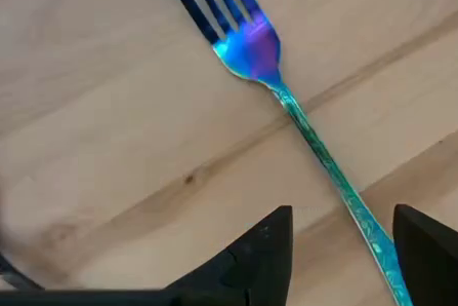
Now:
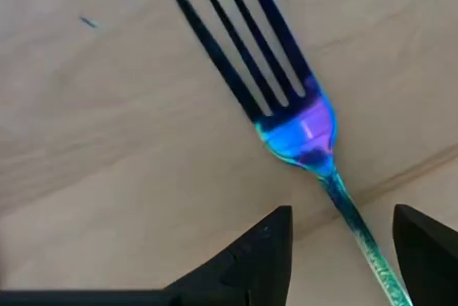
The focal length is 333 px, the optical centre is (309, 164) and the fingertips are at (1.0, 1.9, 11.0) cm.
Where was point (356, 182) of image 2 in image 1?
[302, 93]
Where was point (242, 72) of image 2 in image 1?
[201, 5]
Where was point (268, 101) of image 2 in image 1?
[225, 28]
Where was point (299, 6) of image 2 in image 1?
out of view
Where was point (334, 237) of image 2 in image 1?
[286, 142]
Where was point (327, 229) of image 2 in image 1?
[280, 135]
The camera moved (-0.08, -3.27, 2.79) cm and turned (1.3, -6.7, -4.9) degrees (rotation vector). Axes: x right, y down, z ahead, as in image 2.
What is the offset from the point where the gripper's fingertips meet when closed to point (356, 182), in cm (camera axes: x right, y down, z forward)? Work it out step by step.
In image 1: (302, 93)
Lens distortion: small
With the camera's turn undone = (302, 93) rotated by (-1.3, 6.7, 4.9) degrees = (347, 102)
Parallax in y = 102 − 182 = -80 px
Pixels from centre = 102 − 164 = -62 px
Depth = (focal length × move down − pixels from centre × move ahead) / parallax = (333 × (-3.27) − (-62) × 2.79) / (-80) = (-1088.91 − (-172.98)) / (-80) = -915.93 / (-80) = 11.4 cm
Right of the camera = (x − centre x) × depth / focal length = (356 − 309) × 11.4 / 333 = 1.6 cm
Down from the camera = (y − centre y) × depth / focal length = (182 − 164) × 11.4 / 333 = 0.6 cm
Offset = (right, down, depth) − fingertips = (1.6, 0.6, 11.4) − (1.0, 1.9, 11.0) = (0.6, -1.3, 0.4) cm
If I closed now, would that point be between the fingertips? maybe
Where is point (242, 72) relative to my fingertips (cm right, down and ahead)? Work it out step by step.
In image 1: (201, 5)
Lens distortion: small
With the camera's turn undone = (201, 5) rotated by (-1.3, 6.7, 4.9) degrees = (256, 12)
Parallax in y = 12 − 72 = -60 px
Pixels from centre = 12 − 164 = -152 px
Depth = (focal length × move down − pixels from centre × move ahead) / parallax = (333 × (-3.27) − (-152) × 2.79) / (-60) = (-1088.91 − (-424.08)) / (-60) = -664.83 / (-60) = 11.1 cm
Right of the camera = (x − centre x) × depth / focal length = (242 − 309) × 11.1 / 333 = -2.2 cm
Down from the camera = (y − centre y) × depth / focal length = (72 − 164) × 11.1 / 333 = -3.1 cm
Offset = (right, down, depth) − fingertips = (-2.2, -3.1, 11.1) − (1.0, 1.9, 11.0) = (-3.2, -5.0, 0.1) cm
If I closed now, would that point be between the fingertips? no
